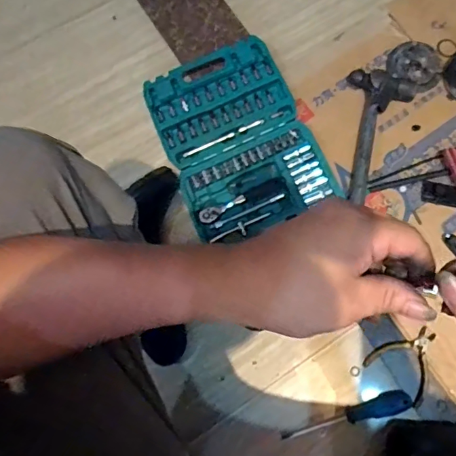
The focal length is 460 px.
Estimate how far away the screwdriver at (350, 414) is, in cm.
69.7
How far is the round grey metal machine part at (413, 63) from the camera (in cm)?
88.0
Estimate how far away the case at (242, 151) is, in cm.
84.3
